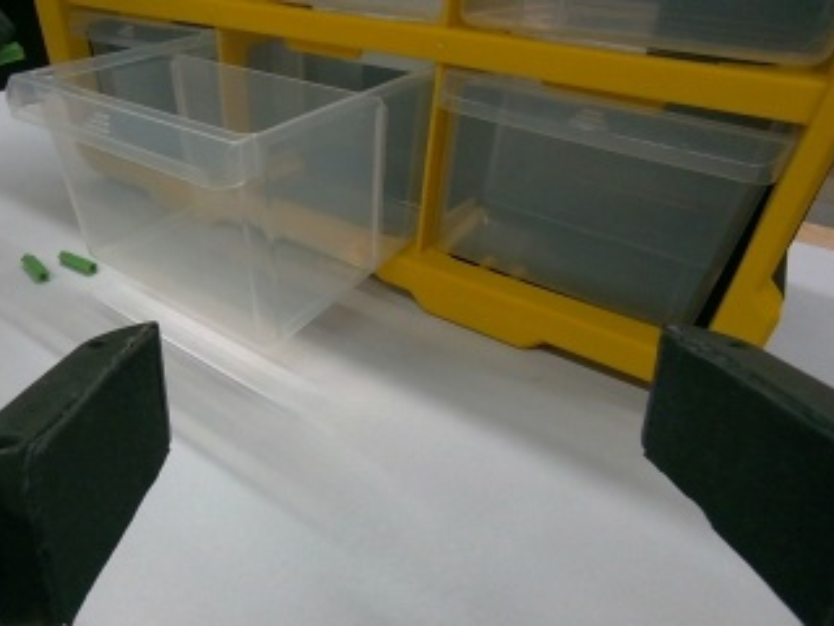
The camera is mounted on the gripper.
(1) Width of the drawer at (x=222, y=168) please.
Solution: 14.5 cm
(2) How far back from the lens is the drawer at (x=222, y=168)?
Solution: 15.5 cm
